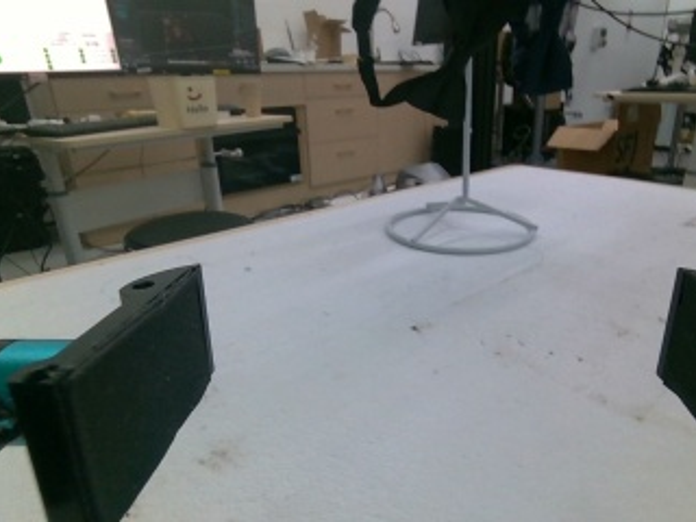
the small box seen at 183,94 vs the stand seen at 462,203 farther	The small box.
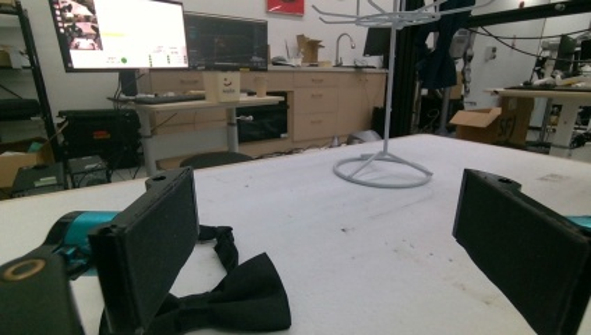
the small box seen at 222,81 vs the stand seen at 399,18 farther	The small box.
